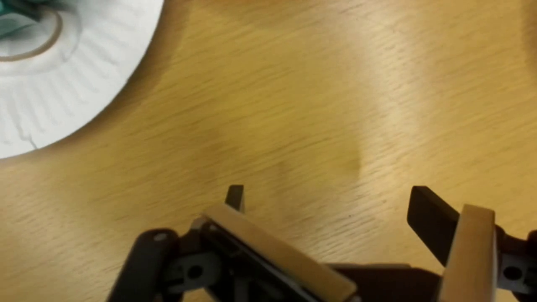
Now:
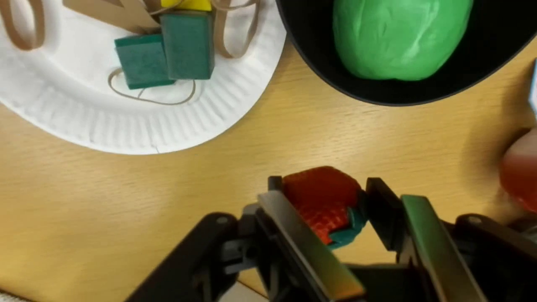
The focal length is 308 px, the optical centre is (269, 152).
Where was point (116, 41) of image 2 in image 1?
out of view
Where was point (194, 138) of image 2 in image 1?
[83, 110]
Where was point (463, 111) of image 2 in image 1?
out of view
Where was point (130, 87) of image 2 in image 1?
out of view
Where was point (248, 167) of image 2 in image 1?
[192, 150]
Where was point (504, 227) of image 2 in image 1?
on the gripper
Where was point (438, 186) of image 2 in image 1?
[508, 115]
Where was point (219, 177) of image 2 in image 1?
[153, 177]
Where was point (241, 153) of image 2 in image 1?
[172, 128]
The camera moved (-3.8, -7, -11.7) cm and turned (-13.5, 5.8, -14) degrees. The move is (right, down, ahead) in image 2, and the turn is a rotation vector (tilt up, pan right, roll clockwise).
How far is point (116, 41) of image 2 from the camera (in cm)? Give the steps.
Match in image 1: out of view, so can't triangulate
Depth by eye: about 20.6 cm
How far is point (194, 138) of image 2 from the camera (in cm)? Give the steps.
Match in image 1: (83, 110)
Lens distortion: small
With the camera's turn undone = (83, 110) rotated by (13.5, -5.8, 14) degrees = (47, -30)
Parallax in y = -30 - 138 = -168 px
Pixels from centre = -30 - 152 = -182 px
Depth = (focal length * move down - pixels from centre * move ahead) / parallax = (308 * (-7) - (-182) * (-11.7)) / (-168) = (-2156 - 2129.4) / (-168) = -4285.4 / (-168) = 25.5 cm
